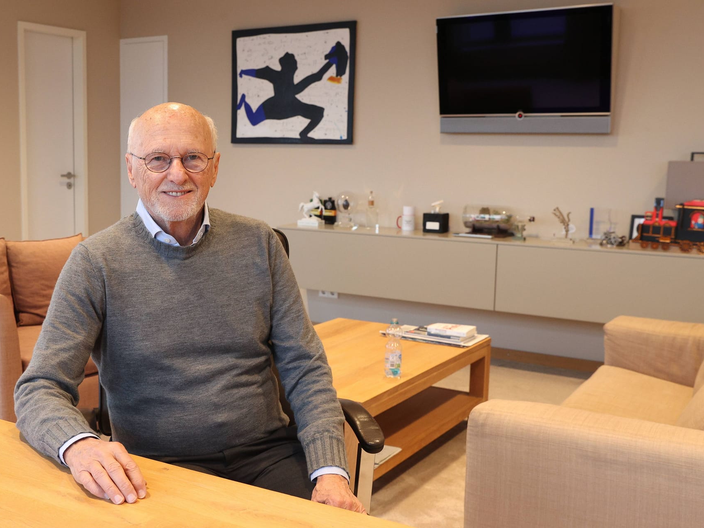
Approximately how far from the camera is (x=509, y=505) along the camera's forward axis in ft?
5.51

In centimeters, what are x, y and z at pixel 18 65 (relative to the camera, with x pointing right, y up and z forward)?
(-245, 146, 537)

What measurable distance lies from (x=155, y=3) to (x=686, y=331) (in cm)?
472

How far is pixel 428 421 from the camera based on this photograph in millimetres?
2947

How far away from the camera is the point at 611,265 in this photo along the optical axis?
12.7 ft

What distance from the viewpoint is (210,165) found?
1.68 metres

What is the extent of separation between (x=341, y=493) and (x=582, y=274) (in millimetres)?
2820

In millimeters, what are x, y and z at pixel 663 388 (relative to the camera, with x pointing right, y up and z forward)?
(1113, -444, 2614)

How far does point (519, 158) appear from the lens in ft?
14.6

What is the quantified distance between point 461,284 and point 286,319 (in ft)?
8.83

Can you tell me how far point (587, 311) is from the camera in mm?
3961

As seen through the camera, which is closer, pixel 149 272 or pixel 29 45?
pixel 149 272

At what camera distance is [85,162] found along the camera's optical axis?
5.82 meters

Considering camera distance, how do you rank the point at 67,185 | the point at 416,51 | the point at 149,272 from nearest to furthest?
1. the point at 149,272
2. the point at 416,51
3. the point at 67,185

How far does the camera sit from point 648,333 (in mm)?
2791

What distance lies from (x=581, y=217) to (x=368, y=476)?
2.96 metres

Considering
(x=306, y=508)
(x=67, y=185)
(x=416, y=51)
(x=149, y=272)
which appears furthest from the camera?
(x=67, y=185)

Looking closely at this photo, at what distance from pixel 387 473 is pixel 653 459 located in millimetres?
1429

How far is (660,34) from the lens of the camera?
159 inches

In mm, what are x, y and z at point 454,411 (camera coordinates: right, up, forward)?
(433, -621, 3084)

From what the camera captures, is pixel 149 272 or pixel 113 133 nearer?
pixel 149 272

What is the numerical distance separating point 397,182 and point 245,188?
1.28 m

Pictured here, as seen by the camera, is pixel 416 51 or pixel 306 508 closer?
pixel 306 508
